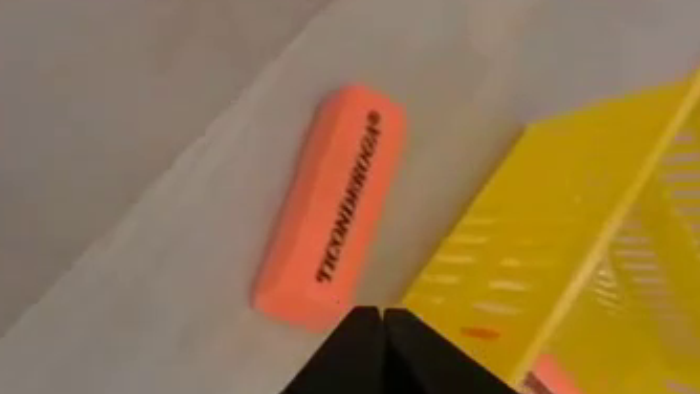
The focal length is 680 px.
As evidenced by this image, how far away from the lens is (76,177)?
0.133 m

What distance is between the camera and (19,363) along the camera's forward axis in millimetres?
128

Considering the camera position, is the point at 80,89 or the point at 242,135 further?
the point at 242,135

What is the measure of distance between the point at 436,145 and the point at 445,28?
3.3 centimetres

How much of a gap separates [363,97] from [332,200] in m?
0.026

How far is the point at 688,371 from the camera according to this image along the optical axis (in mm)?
266

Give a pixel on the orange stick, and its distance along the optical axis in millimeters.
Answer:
(332, 206), 161 millimeters

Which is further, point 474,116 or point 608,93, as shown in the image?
point 608,93

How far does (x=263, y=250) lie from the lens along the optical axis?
0.528ft

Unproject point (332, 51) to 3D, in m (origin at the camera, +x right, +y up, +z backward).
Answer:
(-0.005, 0.036, -0.170)

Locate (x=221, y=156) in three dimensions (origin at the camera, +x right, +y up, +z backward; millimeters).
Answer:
(-29, 9, -153)

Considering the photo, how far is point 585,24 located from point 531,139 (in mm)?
55

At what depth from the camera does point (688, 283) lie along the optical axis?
0.787 ft

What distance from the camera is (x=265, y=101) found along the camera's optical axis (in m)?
0.159

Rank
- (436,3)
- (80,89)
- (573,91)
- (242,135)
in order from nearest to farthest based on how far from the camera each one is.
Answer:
(80,89) → (242,135) → (436,3) → (573,91)

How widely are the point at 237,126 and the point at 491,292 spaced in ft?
0.229

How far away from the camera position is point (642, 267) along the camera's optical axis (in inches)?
9.60

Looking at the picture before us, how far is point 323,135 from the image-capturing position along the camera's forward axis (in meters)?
0.163
